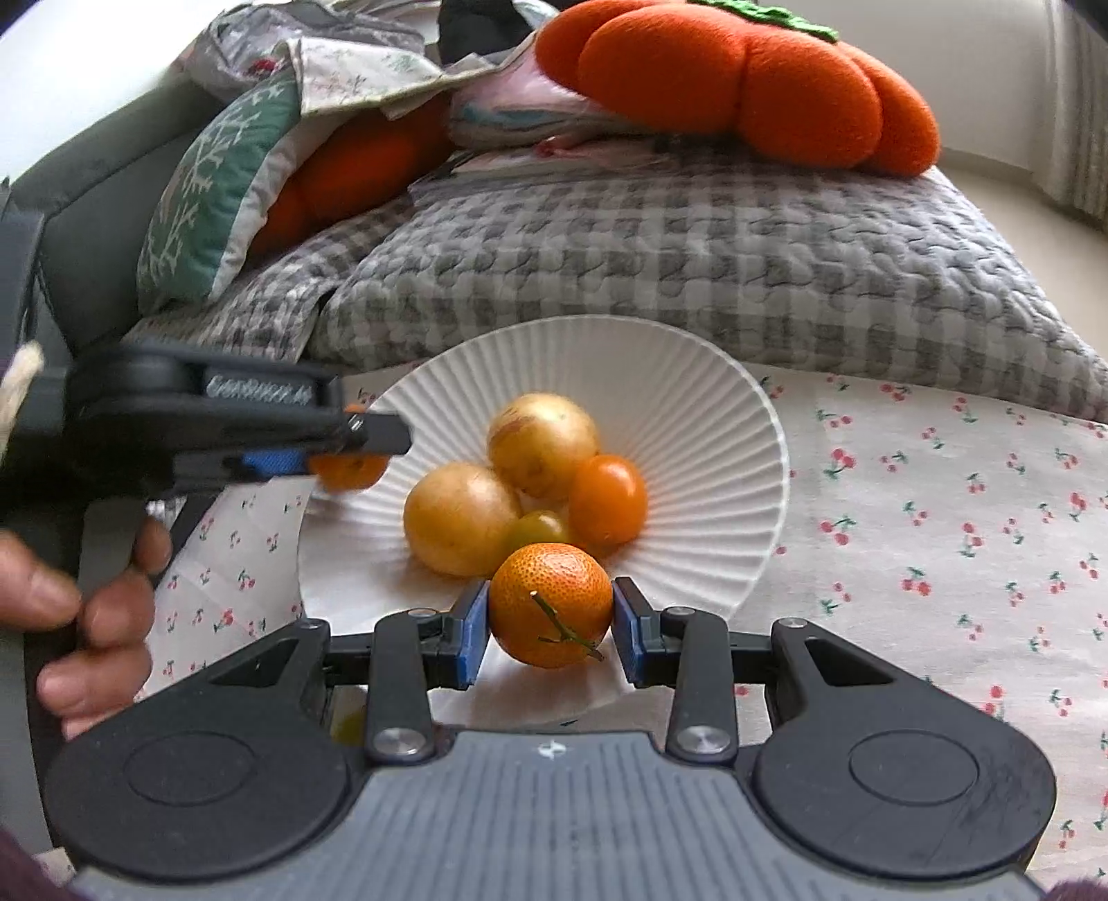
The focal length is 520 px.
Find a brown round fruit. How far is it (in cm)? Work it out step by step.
Position in the image: (459, 511)
Edges: (439, 573), (478, 466)
Apparent size = √((478 - 439)² + (573 - 466)²) = 114 px
True size ≈ 4.6 cm
Depth = focal length · true size / apparent size = 520 · 4.6 / 114 = 21.0 cm
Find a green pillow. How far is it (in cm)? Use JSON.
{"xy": [221, 192], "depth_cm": 35.8}
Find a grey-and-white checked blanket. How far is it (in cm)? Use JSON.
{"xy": [848, 273], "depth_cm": 23.3}
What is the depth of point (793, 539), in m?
0.197
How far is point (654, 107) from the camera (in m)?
0.289
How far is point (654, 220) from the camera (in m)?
0.287
